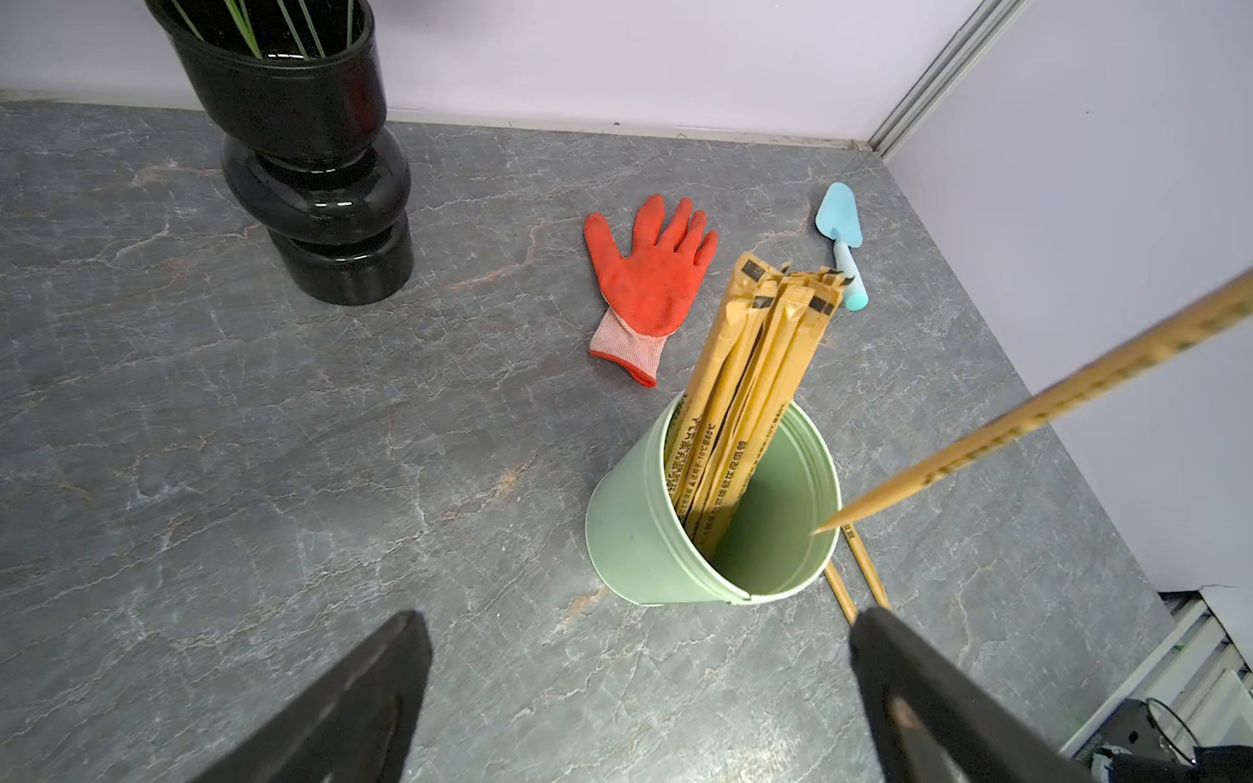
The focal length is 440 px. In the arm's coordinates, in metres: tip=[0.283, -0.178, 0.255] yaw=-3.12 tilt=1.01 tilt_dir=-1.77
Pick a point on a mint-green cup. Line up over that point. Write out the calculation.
Mint-green cup: at (650, 564)
Where the gripper would land: (517, 642)
Error right in the picture ≈ 0.054 m
Error up in the picture ≈ 0.034 m
Picture right, in the arm's axes = (cos(yaw), sin(yaw)) = (cos(-3.12), sin(-3.12)) = (-1.000, -0.022)
Picture up, in the arm's axes = (-sin(yaw), cos(yaw)) = (0.022, -1.000)
Move = error right × picture right + error up × picture up = 0.054 × (-1.000, -0.022) + 0.034 × (0.022, -1.000) = (-0.053, -0.035) m
Target = tip + move = (0.283, -0.178) + (-0.053, -0.035) = (0.230, -0.213) m
Length of the move = √((-0.053)² + (-0.035)²) = 0.064 m
Lined up already (within 0.02 m)? 0.064 ≥ 0.02, so no
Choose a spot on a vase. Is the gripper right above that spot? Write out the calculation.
Vase: at (315, 167)
Where the gripper would land: (517, 642)
Error right in the picture ≈ -0.154 m
Error up in the picture ≈ 0.226 m
Picture right, in the arm's axes = (cos(yaw), sin(yaw)) = (cos(-3.12), sin(-3.12)) = (-1.000, -0.022)
Picture up, in the arm's axes = (-sin(yaw), cos(yaw)) = (0.022, -1.000)
Move = error right × picture right + error up × picture up = -0.154 × (-1.000, -0.022) + 0.226 × (0.022, -1.000) = (0.159, -0.223) m
Target = tip + move = (0.283, -0.178) + (0.159, -0.223) = (0.442, -0.401) m
Length of the move = √(0.159² + (-0.223)²) = 0.274 m
Lined up (within 0.02 m)? 0.274 ≥ 0.02, so no
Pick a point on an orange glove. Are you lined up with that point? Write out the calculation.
Orange glove: at (650, 284)
Where the gripper would land: (517, 642)
Error right in the picture ≈ 0.094 m
Error up in the picture ≈ 0.295 m
Picture right, in the arm's axes = (cos(yaw), sin(yaw)) = (cos(-3.12), sin(-3.12)) = (-1.000, -0.022)
Picture up, in the arm's axes = (-sin(yaw), cos(yaw)) = (0.022, -1.000)
Move = error right × picture right + error up × picture up = 0.094 × (-1.000, -0.022) + 0.295 × (0.022, -1.000) = (-0.088, -0.297) m
Target = tip + move = (0.283, -0.178) + (-0.088, -0.297) = (0.195, -0.475) m
Length of the move = √((-0.088)² + (-0.297)²) = 0.310 m
Lined up (within 0.02 m)? 0.310 ≥ 0.02, so no
